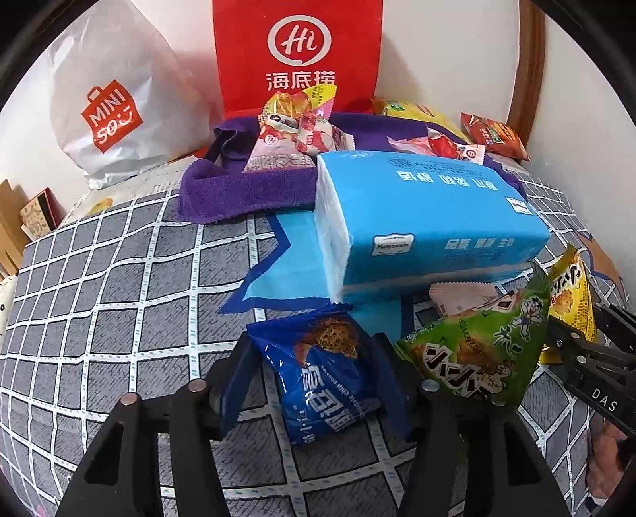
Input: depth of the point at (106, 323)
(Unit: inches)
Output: Roughly 4.8 in from the viewpoint.
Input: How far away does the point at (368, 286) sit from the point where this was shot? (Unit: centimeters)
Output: Its depth is about 12.2 cm.
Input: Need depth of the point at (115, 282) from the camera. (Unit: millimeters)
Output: 143 mm or so.
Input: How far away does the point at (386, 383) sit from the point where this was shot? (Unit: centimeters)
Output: Close to 8.3 cm.
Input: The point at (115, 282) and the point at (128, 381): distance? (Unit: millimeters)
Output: My estimate is 84 mm.
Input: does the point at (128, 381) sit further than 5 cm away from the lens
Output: Yes.
